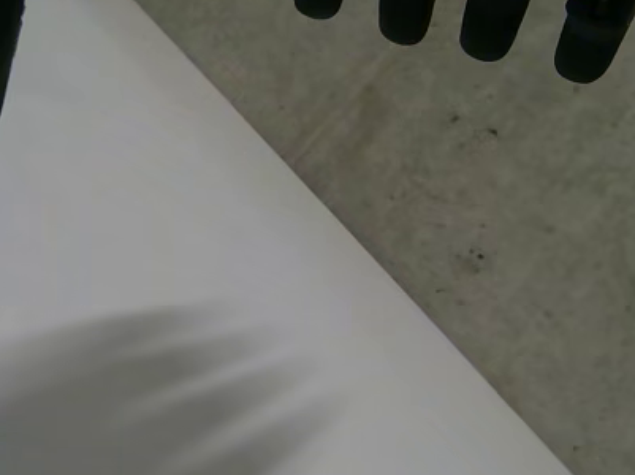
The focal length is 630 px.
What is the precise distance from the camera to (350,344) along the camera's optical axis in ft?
1.35

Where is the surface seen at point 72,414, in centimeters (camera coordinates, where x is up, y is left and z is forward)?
(-5.8, 8.1, 19.9)

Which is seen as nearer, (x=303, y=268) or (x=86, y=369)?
(x=86, y=369)

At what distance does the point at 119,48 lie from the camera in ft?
1.82

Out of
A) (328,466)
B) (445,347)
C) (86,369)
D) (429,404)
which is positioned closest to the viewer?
(86,369)

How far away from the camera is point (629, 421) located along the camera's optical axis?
55.2 centimetres

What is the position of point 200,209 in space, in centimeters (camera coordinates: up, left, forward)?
(1.8, 7.7, 40.6)

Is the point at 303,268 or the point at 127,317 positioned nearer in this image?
the point at 127,317

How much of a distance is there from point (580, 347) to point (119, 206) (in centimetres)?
43.2

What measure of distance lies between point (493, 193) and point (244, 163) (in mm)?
234

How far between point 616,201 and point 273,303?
0.35 meters

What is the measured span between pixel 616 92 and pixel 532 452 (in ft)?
1.05

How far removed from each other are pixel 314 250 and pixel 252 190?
71 mm

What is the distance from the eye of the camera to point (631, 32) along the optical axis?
556mm

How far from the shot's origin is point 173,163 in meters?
0.43

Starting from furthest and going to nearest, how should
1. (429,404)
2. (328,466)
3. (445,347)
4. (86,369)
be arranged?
(445,347)
(429,404)
(328,466)
(86,369)

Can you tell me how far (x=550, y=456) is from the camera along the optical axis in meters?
0.56

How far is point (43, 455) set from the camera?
7.07 inches

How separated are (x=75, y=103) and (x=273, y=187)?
8.43 inches

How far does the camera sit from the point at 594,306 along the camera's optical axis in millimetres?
563

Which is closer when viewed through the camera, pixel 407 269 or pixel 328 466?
pixel 328 466

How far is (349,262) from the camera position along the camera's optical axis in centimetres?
56.4

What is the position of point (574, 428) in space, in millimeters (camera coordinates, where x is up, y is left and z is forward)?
(-175, -234, 568)
